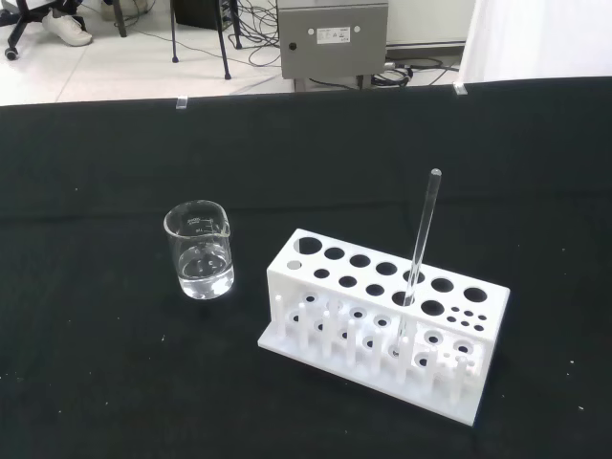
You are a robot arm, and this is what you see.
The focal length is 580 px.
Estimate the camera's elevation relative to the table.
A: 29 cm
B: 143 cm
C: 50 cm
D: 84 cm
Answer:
C: 50 cm
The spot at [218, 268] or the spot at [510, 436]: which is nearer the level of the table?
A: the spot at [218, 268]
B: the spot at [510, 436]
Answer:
B: the spot at [510, 436]
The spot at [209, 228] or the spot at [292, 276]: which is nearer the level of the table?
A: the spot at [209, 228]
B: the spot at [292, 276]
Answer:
A: the spot at [209, 228]
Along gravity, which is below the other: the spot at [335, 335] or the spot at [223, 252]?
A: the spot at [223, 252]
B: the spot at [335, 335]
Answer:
B: the spot at [335, 335]
